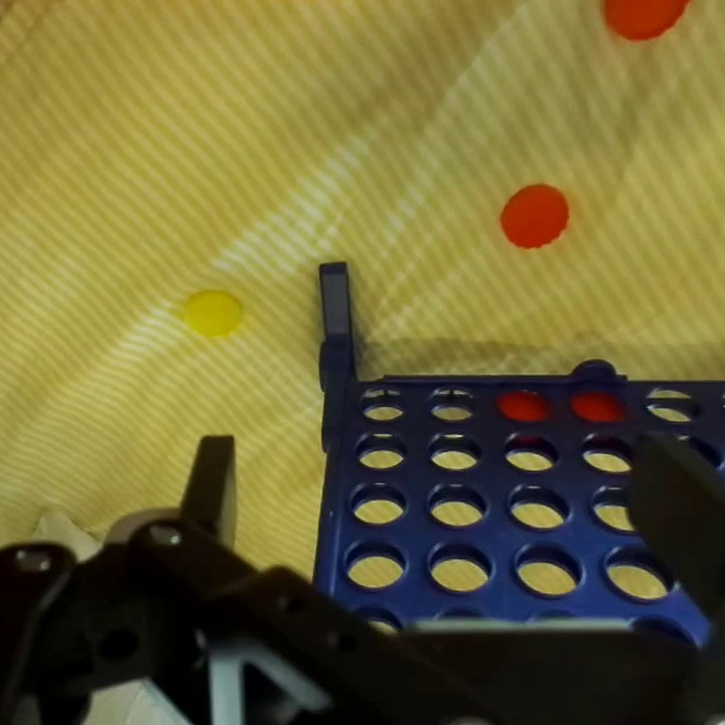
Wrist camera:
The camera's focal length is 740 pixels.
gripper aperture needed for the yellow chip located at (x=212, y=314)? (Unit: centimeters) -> 3.3
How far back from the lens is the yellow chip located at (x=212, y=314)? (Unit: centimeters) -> 41.0
